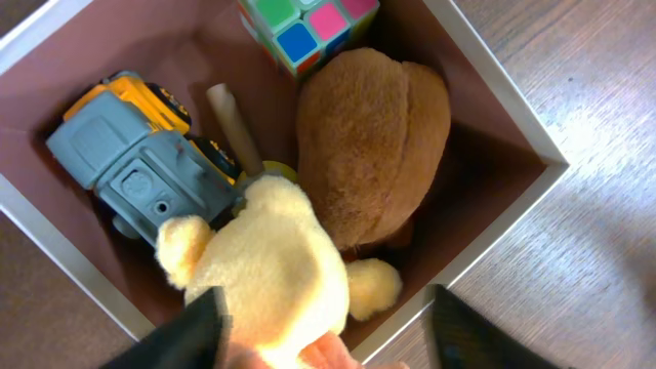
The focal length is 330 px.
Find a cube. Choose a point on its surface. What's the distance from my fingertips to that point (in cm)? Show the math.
Where the fingertips would meet: at (326, 303), depth ~ 9.5 cm
Cube: at (324, 18), depth ~ 16.8 cm
Forward = object depth - fingertip depth = 16.8 - 9.5 = 7.3 cm
Right of the fingertips ~ -0.2 cm
Down from the fingertips ~ -11.8 cm
Total distance = sqrt(forward**2 + right**2 + down**2) = sqrt(7.3**2 + (-0.2)**2 + (-11.8)**2) = 13.9 cm
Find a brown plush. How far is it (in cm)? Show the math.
Location: (374, 114)
Opposite edges: (297, 130), (434, 174)
Span in the image = sqrt((434 - 297)**2 + (174 - 130)**2) = 144 px
Actual span ~ 7.1 cm
Distance from the camera = focal length * actual span / span in the image = 330 * 7.1 / 144 = 16.3 cm
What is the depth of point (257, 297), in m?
0.114
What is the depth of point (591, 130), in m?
0.252
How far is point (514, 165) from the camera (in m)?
0.183
